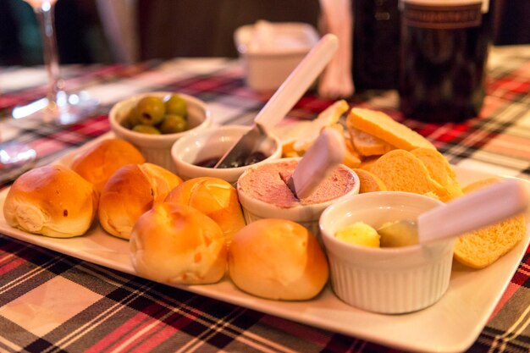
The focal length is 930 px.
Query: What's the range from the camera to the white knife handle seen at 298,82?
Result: 24 inches
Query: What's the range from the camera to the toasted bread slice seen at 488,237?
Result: 21 inches
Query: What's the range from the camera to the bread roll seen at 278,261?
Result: 19 inches
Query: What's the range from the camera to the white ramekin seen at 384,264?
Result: 19 inches
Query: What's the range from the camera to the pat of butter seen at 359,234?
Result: 19 inches
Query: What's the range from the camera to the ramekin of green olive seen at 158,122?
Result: 27 inches
